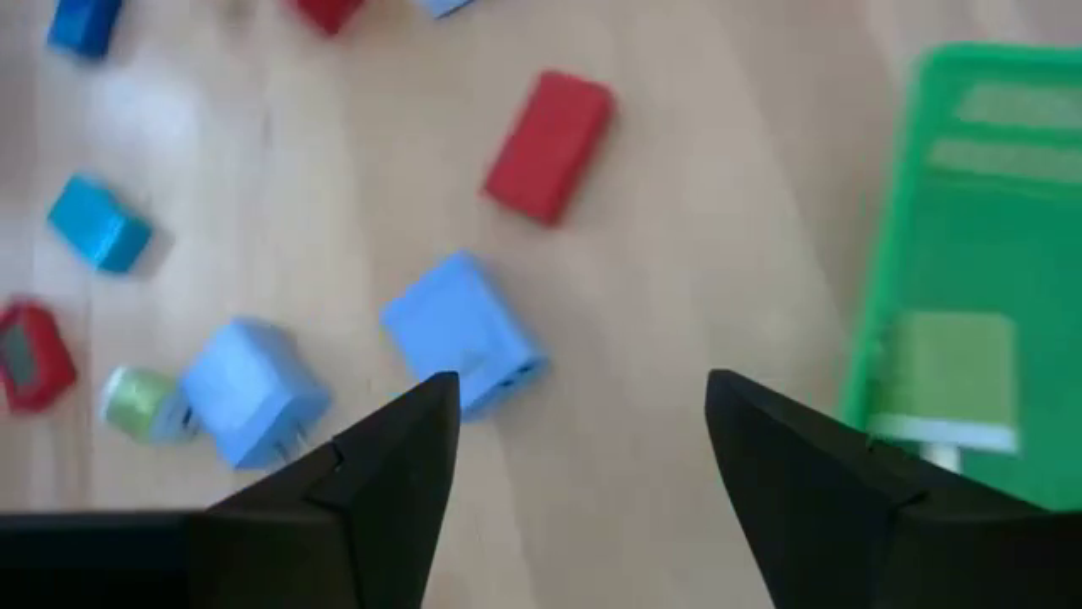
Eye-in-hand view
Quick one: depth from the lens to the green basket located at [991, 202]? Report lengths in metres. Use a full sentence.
Relative to the camera, the green basket located at [991, 202] sits at a depth of 0.194 metres.
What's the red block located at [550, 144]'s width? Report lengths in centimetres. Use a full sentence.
From the image, the width of the red block located at [550, 144] is estimated at 3.8 centimetres.
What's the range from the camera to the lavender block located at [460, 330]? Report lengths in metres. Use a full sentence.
The range from the camera to the lavender block located at [460, 330] is 0.219 metres.
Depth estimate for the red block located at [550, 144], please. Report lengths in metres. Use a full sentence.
The red block located at [550, 144] lies at roughly 0.234 metres from the camera.
